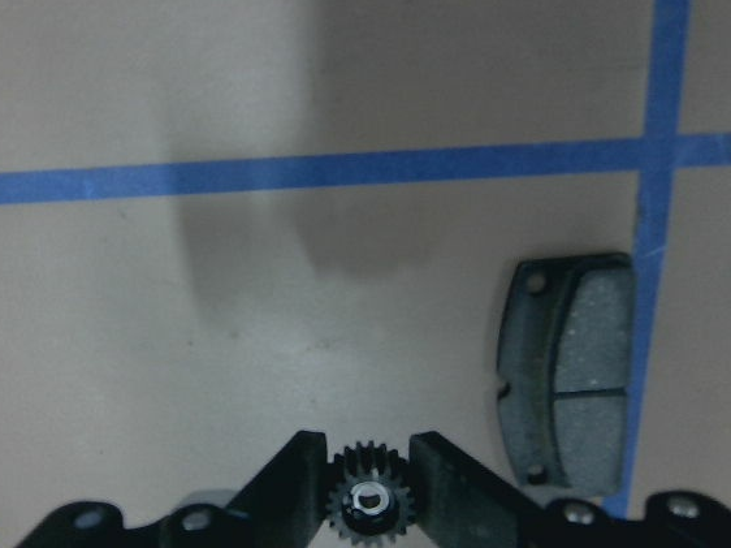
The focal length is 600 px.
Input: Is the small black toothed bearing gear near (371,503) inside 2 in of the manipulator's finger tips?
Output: Yes
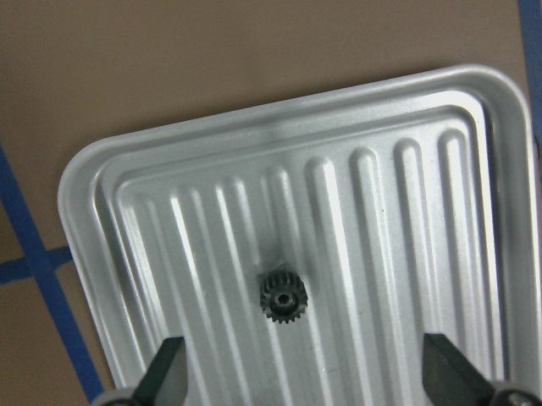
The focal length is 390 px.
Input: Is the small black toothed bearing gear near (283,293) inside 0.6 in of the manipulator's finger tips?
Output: No
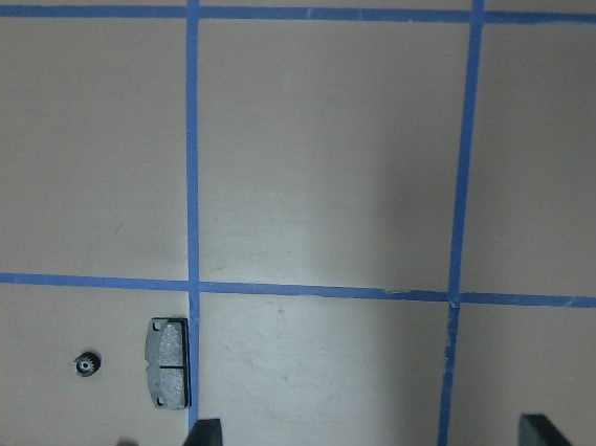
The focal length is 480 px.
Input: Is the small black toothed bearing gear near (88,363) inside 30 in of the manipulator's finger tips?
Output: Yes
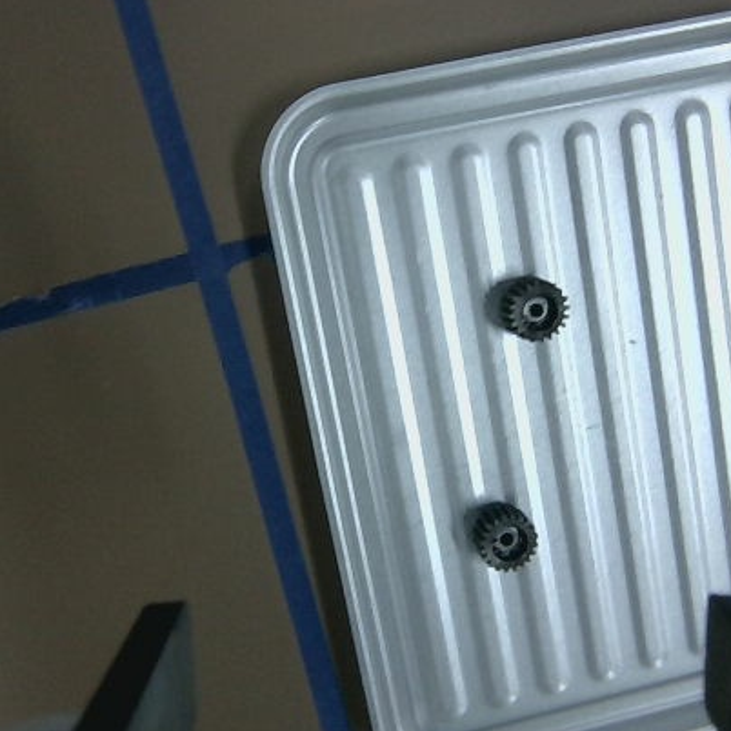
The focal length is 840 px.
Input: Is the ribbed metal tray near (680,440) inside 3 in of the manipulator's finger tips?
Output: No
